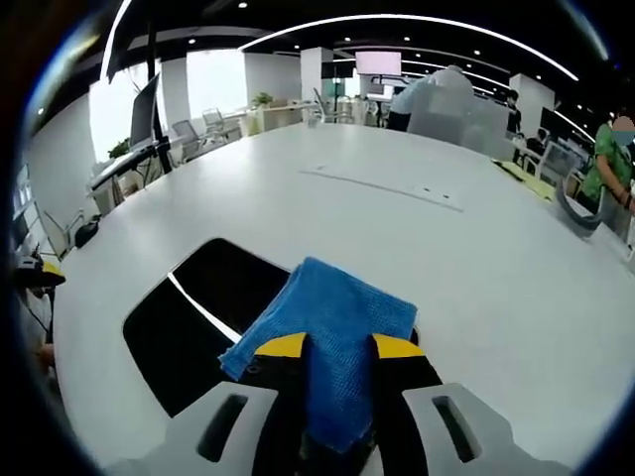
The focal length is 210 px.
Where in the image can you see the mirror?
[198,312]

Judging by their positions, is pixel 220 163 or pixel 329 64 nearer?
pixel 220 163

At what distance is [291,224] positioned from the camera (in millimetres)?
248

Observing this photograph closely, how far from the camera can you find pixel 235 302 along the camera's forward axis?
158 mm

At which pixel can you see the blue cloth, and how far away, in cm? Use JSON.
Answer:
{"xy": [332, 337], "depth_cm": 11.3}

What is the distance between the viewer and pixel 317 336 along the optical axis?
11.4 cm

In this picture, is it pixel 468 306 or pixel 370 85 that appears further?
pixel 370 85

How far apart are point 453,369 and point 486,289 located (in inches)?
3.81

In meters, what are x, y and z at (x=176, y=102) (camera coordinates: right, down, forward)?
(-3.437, -3.197, 2.991)

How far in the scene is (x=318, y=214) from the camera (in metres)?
0.263

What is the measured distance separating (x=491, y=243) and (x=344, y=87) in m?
4.347

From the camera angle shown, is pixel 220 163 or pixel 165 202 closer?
pixel 165 202

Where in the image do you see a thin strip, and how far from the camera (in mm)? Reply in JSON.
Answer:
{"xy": [382, 185], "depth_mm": 329}

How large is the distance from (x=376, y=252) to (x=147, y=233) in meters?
0.349

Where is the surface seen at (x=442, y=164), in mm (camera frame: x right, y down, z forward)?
(292, -201, 448)

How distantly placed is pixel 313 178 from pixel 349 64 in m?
4.097

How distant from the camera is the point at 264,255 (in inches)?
8.15

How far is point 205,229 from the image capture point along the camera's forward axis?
24.8 centimetres

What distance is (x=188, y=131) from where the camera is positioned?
6.899 ft

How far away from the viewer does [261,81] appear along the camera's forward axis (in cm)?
442.5
